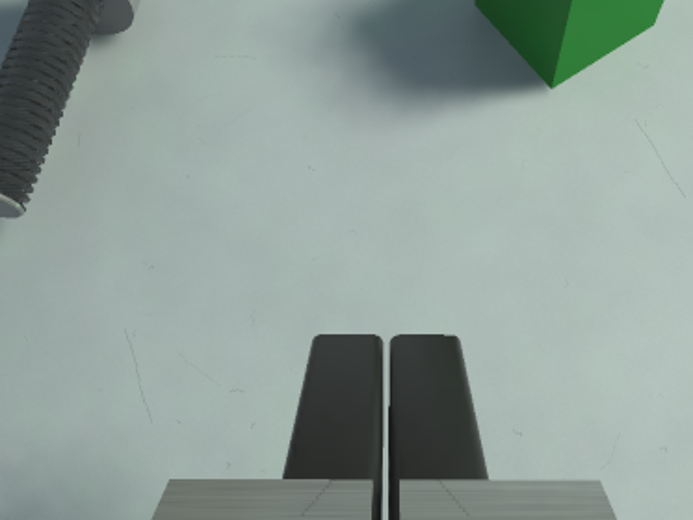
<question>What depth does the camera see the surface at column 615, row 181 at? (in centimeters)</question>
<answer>20.1</answer>
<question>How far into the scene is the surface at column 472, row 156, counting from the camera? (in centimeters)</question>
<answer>21.0</answer>
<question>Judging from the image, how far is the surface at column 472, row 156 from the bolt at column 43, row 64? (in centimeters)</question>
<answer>12.8</answer>
